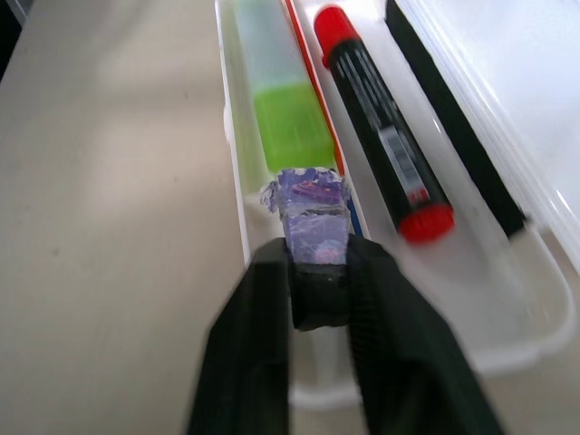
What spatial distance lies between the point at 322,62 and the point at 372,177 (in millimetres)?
72

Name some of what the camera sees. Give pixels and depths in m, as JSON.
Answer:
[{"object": "purple stub", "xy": [313, 213], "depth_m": 0.099}]

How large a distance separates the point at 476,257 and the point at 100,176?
157 mm

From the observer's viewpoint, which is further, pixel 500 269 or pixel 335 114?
pixel 335 114

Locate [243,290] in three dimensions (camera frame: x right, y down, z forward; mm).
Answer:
(-9, 15, 73)

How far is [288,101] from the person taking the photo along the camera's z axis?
0.500 ft

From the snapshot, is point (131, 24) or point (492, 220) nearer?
point (492, 220)

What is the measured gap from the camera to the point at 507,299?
0.114 m

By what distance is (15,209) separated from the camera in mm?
155

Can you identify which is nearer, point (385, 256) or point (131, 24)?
point (385, 256)

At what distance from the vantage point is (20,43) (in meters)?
0.227

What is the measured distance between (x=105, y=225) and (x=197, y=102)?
7.3 centimetres

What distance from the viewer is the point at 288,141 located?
0.142 meters

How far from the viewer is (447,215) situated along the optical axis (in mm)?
121

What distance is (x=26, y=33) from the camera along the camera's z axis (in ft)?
0.758

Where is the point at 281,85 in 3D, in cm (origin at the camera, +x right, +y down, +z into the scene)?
(-0.2, -5.8, 15.8)

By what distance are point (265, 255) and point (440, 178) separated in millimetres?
89

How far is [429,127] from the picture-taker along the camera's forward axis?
15.1 cm
